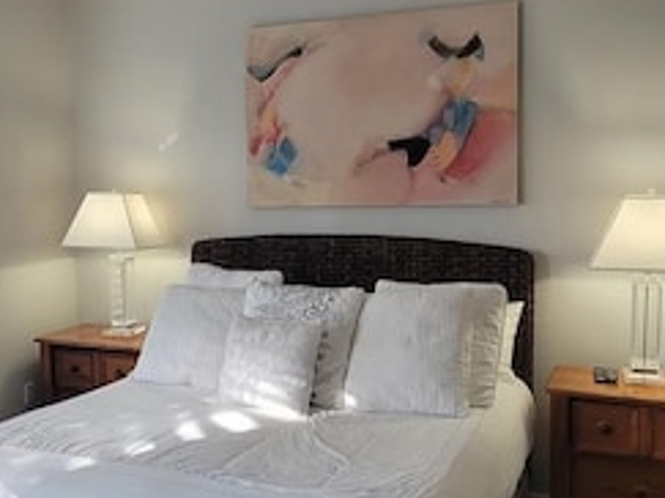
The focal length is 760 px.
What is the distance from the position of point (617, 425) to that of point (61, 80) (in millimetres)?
3426

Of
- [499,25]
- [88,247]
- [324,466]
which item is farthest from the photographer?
[88,247]

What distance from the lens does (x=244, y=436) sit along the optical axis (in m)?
2.57

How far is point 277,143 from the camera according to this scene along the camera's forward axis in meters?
3.89

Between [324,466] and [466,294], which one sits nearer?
[324,466]

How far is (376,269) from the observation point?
3.66 m

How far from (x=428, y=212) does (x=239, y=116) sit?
1.15m

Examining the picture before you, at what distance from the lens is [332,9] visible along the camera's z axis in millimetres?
3751

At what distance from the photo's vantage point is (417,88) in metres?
3.57

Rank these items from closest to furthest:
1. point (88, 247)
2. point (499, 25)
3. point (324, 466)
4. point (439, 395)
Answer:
point (324, 466) → point (439, 395) → point (499, 25) → point (88, 247)

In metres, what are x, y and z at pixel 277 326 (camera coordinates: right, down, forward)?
(-0.22, 0.31, 3.04)

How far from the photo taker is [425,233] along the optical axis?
12.0 ft

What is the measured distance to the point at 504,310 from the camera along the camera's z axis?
320 cm

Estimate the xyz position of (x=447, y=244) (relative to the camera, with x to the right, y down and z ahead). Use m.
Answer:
(0.54, -0.02, 3.54)

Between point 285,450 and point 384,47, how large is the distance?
202 cm

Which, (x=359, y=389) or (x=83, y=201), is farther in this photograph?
(x=83, y=201)

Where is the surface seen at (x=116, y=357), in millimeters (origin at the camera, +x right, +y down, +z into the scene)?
(-1109, 554, 3899)

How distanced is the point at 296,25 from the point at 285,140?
57 cm

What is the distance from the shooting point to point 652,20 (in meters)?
3.21

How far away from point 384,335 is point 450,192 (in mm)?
882

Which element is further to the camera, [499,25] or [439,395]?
[499,25]

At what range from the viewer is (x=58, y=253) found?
4.42m

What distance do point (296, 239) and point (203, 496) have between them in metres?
1.92
